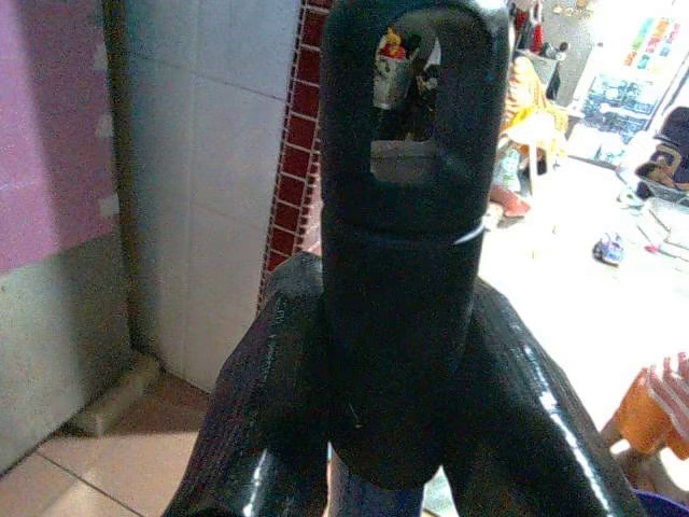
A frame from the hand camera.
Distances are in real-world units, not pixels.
What's the as-the-crow-flies distance from the spot at (x=84, y=235) to the spot at (x=23, y=428)? 364 millimetres.
What's the as-the-crow-flies distance from the spot at (x=215, y=125) to the spot at (x=416, y=473)? 790 millimetres.
What's the as-the-crow-flies distance from the spot at (x=359, y=341) to the spot at (x=88, y=448)? 1082 millimetres.
The spot at (x=416, y=473) is how far from the camera? 78 millimetres.
is the spot at (x=88, y=448) further away than 2000 millimetres from cam
Reply YES or NO. NO.
